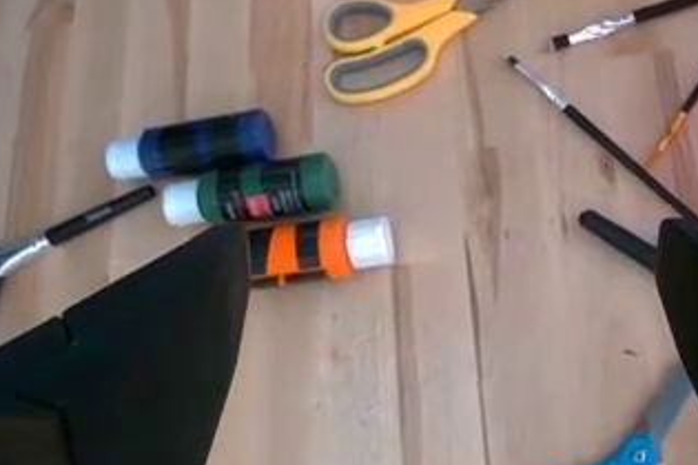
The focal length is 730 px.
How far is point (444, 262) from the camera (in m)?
0.41
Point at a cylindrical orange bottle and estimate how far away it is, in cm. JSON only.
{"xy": [324, 249], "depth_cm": 39.4}
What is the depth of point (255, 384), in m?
0.41
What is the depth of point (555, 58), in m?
0.44
